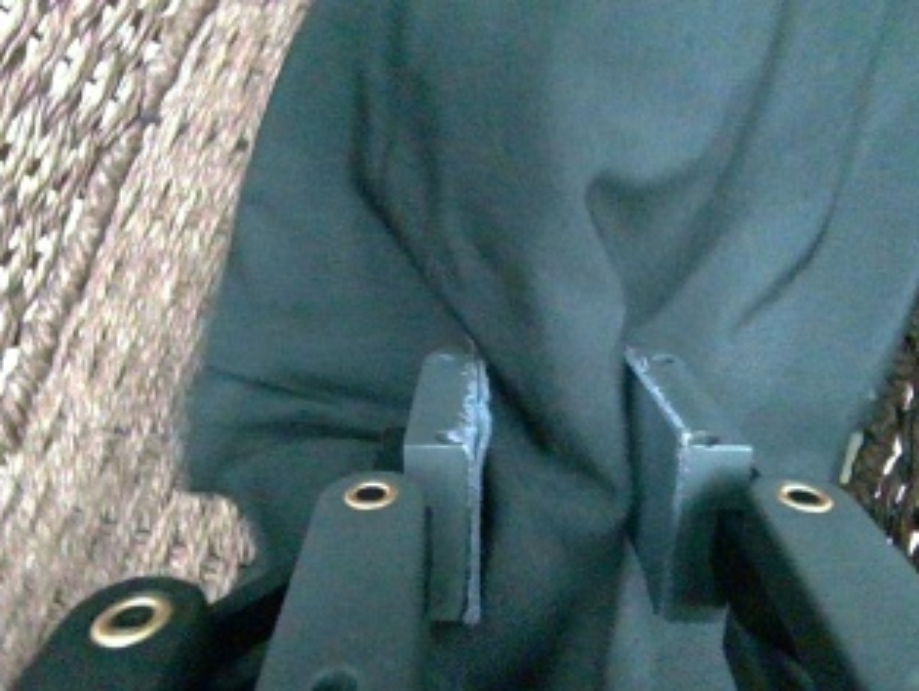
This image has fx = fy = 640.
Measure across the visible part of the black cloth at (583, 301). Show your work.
Actual span ≈ 15.1 cm
Edges: (247, 185), (867, 399)
Span in the image = √((867 − 247)² + (399 − 185)²) = 656 px
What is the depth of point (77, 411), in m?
0.195
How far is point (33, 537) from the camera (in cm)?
19.1
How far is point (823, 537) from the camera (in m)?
0.062
